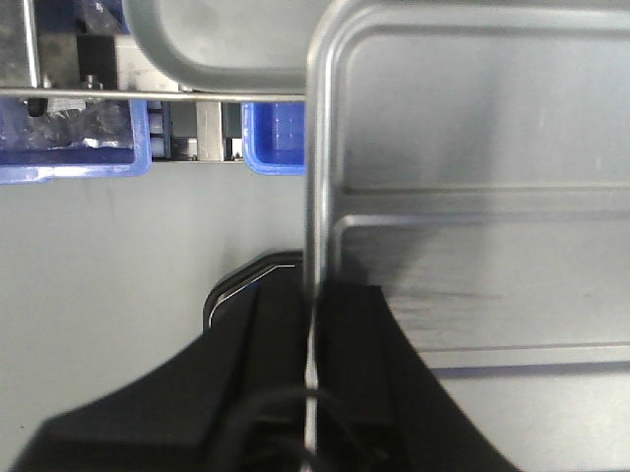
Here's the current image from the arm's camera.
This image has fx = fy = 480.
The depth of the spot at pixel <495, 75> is 4.8 inches.
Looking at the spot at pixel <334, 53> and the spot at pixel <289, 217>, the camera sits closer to the spot at pixel <334, 53>.
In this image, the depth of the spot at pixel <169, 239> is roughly 37.9 inches.
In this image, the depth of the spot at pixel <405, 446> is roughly 2.5 inches.
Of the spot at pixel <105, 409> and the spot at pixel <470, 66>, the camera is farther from the spot at pixel <470, 66>.
